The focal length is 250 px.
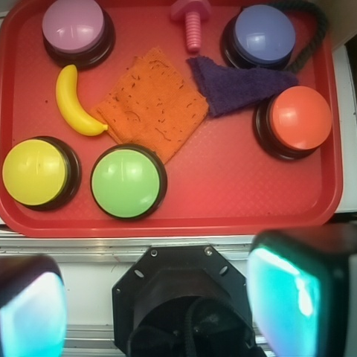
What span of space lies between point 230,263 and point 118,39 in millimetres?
295

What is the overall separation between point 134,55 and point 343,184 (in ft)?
1.002

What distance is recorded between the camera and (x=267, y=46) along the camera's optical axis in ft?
0.899

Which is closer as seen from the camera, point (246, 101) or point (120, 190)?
point (120, 190)

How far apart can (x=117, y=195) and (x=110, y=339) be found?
0.173 metres

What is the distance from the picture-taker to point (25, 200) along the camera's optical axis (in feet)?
0.817

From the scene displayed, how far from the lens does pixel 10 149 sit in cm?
27.4

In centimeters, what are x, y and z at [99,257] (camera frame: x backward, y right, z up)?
(-27.8, -9.1, -9.3)

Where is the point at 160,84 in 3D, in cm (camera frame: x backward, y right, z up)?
(-27.6, -2.0, 10.6)

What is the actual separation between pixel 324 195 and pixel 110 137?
0.265m

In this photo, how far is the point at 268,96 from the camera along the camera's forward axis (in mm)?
280

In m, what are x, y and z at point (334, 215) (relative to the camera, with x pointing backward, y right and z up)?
(-0.308, 0.194, -0.046)

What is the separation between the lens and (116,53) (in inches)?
11.45

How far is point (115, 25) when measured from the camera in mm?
293

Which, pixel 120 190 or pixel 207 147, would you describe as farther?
pixel 207 147

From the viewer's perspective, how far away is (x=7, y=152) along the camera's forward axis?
0.890 feet

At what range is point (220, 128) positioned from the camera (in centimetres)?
29.7

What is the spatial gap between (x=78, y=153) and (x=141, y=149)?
79mm

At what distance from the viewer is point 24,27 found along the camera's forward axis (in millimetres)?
283

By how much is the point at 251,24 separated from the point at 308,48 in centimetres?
8.2

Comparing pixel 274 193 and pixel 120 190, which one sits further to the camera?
pixel 274 193
